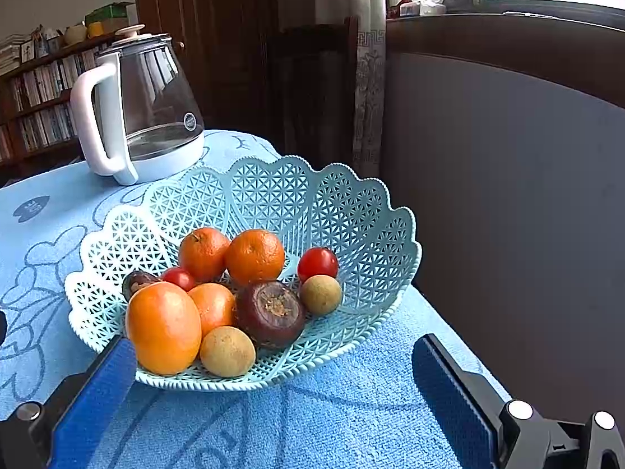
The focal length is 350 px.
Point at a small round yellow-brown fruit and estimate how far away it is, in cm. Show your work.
Pixel: (226, 351)
Edge pixels: (199, 351), (255, 351)
Size in the image = 255 - 199 = 56 px
True size ≈ 2.7 cm
Depth = focal length * true size / size in the image = 350 * 2.7 / 56 = 16.9 cm
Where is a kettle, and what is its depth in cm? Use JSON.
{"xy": [145, 136], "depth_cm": 40.1}
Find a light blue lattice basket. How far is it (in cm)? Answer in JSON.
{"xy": [335, 210], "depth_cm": 25.9}
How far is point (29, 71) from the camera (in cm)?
143.4
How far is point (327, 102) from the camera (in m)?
1.141
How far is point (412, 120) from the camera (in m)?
0.909
